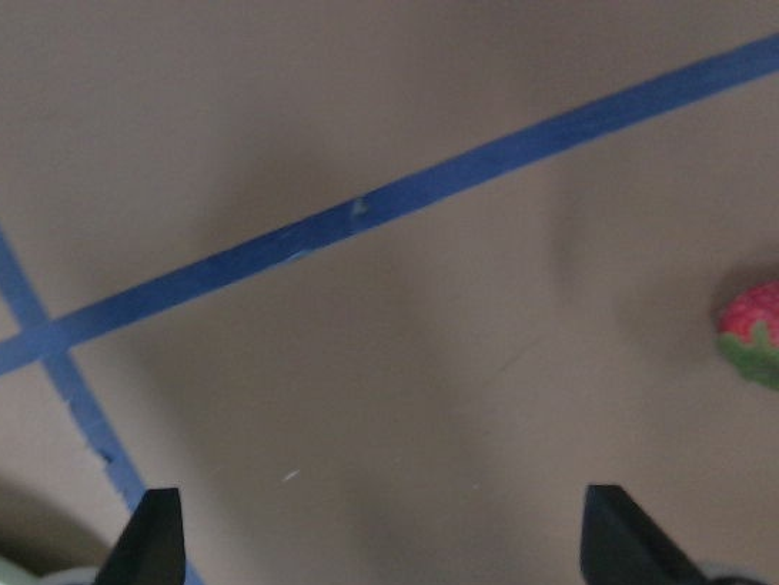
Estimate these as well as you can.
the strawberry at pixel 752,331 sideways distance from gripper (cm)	10 right
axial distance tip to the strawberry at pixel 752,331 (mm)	37
